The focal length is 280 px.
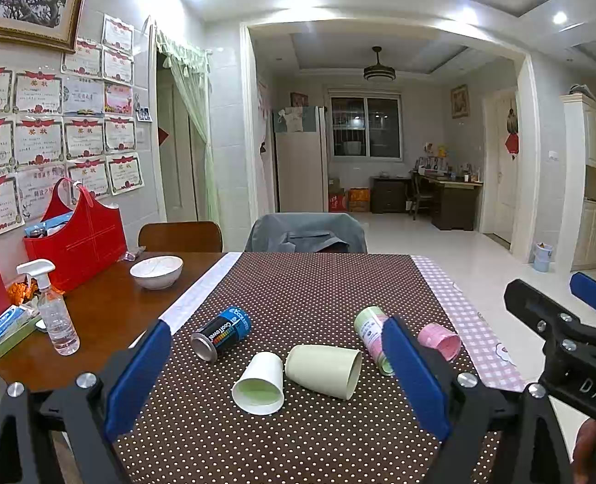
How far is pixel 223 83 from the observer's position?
2.326 m

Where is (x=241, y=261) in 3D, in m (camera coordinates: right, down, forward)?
(-0.195, 0.068, 0.957)

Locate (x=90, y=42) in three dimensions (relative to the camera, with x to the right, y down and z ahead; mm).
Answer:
(-972, -984, 819)

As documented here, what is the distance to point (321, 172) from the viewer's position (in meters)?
4.048

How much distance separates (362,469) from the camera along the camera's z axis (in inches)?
10.29

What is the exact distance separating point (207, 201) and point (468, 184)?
3.609 metres

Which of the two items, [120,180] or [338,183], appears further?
[338,183]

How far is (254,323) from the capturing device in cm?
59.6

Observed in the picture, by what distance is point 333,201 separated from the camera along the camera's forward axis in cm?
491.5

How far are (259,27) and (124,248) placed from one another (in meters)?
2.479

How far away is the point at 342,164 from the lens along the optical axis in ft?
17.118

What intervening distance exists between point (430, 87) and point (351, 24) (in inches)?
127.38

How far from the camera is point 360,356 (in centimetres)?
41.7

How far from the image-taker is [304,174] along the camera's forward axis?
4077 mm

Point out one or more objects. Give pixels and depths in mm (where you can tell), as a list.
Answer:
- small pink cup (440,340): 421 mm
- brown dotted cloth (296,451): 294 mm
- white bowl (157,272)
- pale green cup (325,369): 375 mm
- wooden table (103,304): 644 mm
- white paper cup (260,383): 378 mm

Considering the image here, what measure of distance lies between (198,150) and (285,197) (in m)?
1.948

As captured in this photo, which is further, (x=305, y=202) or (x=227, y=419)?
(x=305, y=202)

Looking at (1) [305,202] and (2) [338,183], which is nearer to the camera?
(1) [305,202]
